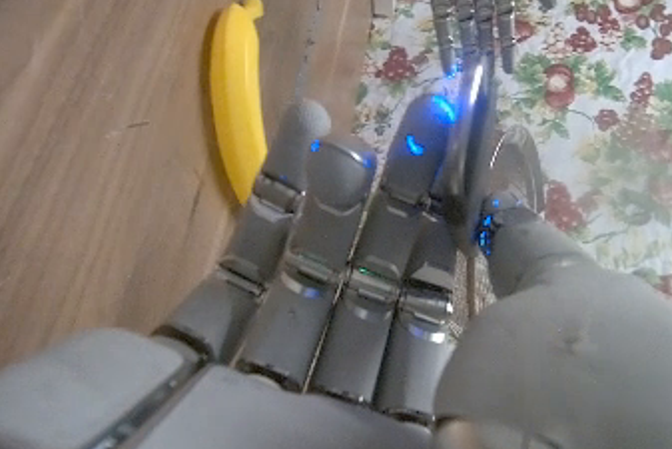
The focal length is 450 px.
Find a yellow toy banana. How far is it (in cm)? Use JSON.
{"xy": [234, 50], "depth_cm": 31.3}
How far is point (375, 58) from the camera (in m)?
0.895
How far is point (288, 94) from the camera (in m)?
0.481
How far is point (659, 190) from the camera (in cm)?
73.2
